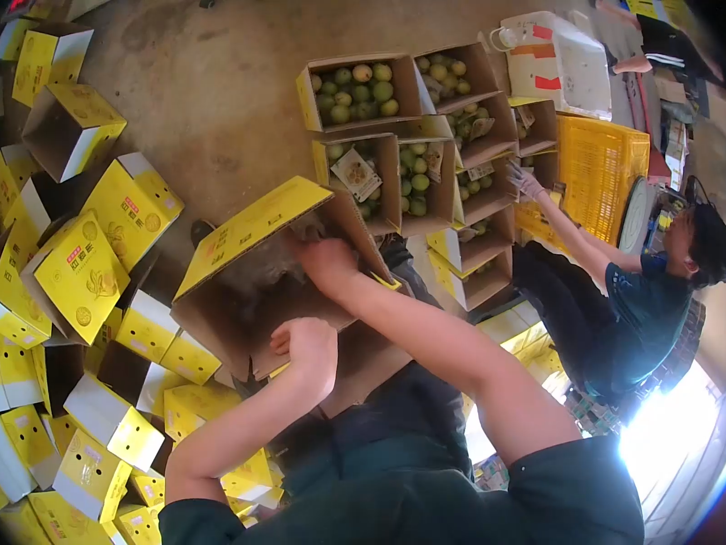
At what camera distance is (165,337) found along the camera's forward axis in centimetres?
70.9

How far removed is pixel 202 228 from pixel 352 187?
531 mm

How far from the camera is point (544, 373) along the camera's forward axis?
4.520 feet

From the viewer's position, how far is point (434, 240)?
3.532ft

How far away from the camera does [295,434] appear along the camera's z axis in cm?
44.3

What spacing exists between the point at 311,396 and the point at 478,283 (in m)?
0.997

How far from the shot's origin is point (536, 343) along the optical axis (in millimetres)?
1414

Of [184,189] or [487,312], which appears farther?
[487,312]

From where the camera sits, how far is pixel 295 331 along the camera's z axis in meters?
0.355

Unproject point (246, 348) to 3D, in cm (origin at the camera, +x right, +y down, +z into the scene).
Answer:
(-20.6, 13.6, 45.0)

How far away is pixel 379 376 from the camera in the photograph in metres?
0.553

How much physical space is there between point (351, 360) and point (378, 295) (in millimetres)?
292

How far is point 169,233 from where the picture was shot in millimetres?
779

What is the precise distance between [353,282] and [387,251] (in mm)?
587

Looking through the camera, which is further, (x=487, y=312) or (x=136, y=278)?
(x=487, y=312)

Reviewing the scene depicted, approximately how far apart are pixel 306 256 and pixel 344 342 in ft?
1.022

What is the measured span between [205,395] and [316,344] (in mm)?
702

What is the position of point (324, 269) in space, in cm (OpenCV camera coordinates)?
(-6.0, -0.5, 42.5)

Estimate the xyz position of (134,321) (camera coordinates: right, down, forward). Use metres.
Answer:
(-0.706, 0.159, 0.640)

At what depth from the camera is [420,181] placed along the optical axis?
0.847 m
